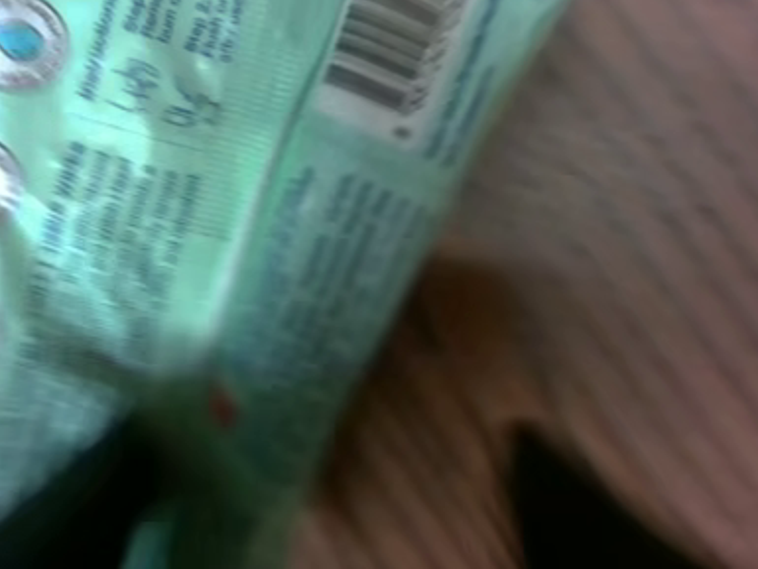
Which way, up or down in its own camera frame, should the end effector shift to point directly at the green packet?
up

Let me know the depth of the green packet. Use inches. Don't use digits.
three inches

